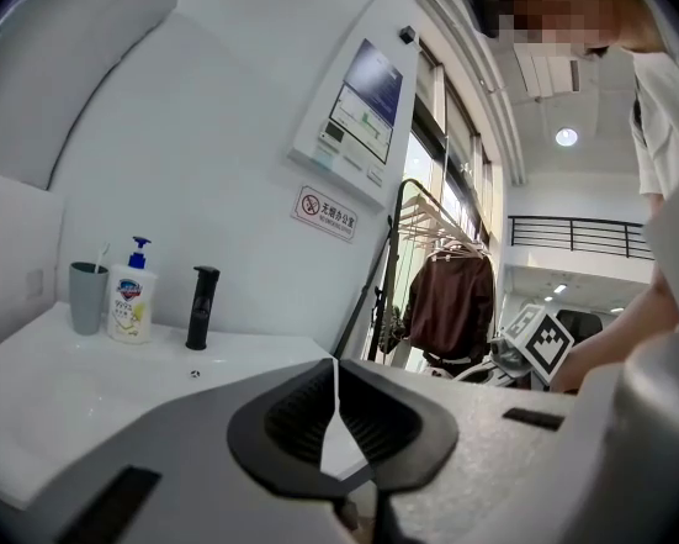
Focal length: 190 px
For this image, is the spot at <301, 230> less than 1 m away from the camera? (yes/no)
yes
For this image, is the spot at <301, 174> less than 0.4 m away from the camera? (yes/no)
no
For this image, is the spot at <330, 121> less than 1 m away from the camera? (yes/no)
yes
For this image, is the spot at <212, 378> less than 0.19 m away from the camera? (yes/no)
no
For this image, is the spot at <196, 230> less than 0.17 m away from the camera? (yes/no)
no
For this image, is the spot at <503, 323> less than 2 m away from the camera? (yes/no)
no
